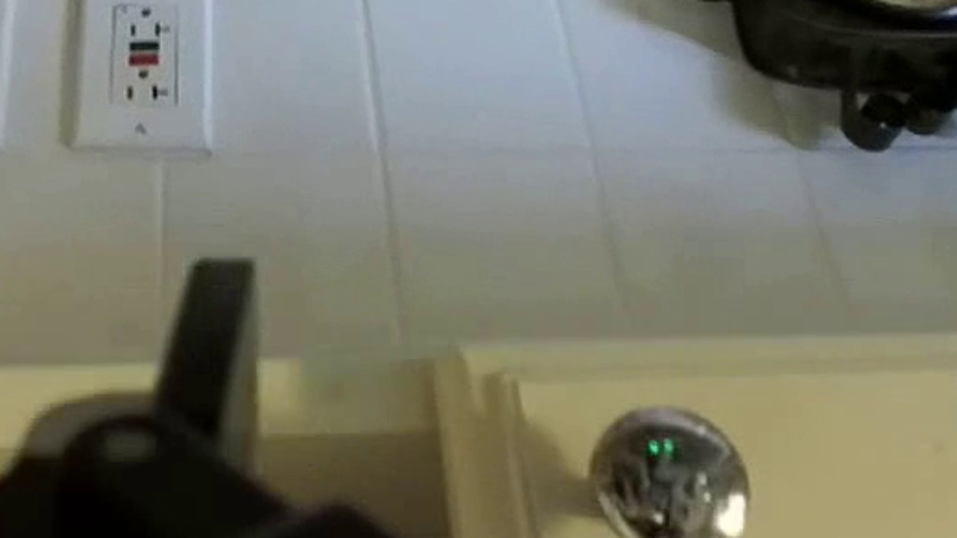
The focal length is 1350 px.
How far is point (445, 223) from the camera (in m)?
0.669
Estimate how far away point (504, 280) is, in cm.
65.5
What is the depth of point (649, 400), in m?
0.282
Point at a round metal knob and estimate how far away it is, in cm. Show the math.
Position in the image: (672, 487)
Endpoints: (590, 483), (749, 483)
Size in the image = 749 - 590 = 159 px
Real size: about 3.0 cm
Distance = focal length * real size / size in the image = 1350 * 3.0 / 159 = 25.5 cm
